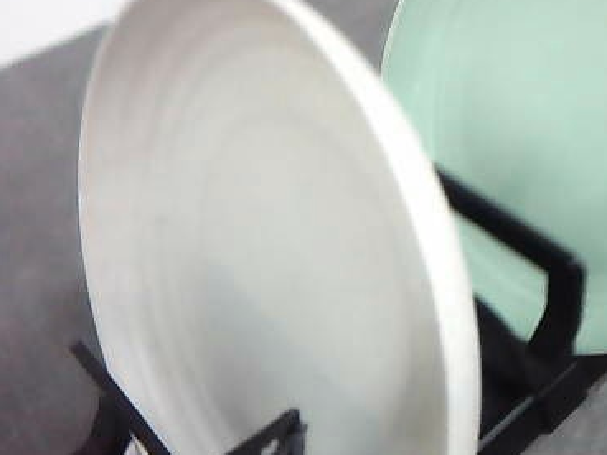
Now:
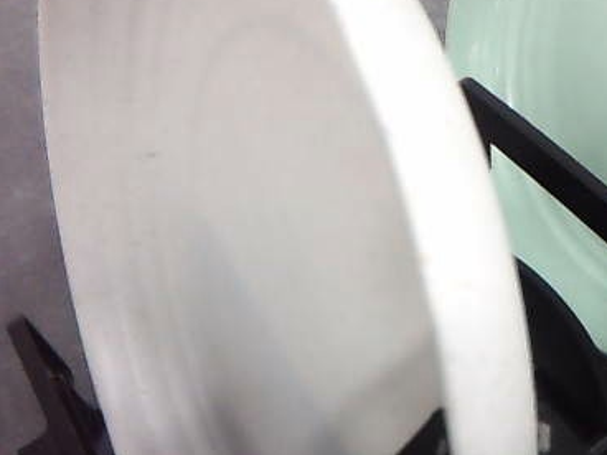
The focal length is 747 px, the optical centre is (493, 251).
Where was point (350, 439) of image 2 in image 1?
[346, 383]
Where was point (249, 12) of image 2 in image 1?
[258, 100]
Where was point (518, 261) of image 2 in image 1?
hidden
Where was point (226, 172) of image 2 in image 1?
[236, 216]
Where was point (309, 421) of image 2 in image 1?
[312, 382]
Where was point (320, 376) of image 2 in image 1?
[320, 346]
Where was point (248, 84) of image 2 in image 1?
[255, 150]
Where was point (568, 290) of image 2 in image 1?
[492, 297]
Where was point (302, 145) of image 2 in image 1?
[300, 184]
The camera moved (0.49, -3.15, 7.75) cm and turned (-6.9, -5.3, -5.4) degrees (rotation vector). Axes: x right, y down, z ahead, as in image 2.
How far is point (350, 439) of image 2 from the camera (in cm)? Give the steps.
Same point in image 1: (346, 383)
Lens distortion: small
Without the rotation = (346, 383) rotated by (6.9, 5.3, 5.4) degrees = (411, 280)
Shift in y = 280 − 439 = -159 px
Pixels from centre = 280 − 251 = 29 px
Depth = (focal length × move down − pixels from centre × move ahead) ÷ shift = (747 × (-3.15) − 29 × 7.75) ÷ (-159) = (-2353.05 − 224.75) ÷ (-159) = -2577.8 ÷ (-159) = 16.2 cm
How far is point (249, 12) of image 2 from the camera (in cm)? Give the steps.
Same point in image 1: (258, 100)
Lens distortion: small
Without the rotation = (258, 100) rotated by (6.9, 5.3, 5.4) degrees = (345, -10)
Shift in x = 345 − 249 = 96 px
Pixels from centre = 345 − 493 = -148 px
Depth = (focal length × move right − pixels from centre × move ahead) ÷ shift = (747 × 0.49 − (-148) × 7.75) ÷ 96 = (366.03 − (-1147)) ÷ 96 = 1513.03 ÷ 96 = 15.8 cm
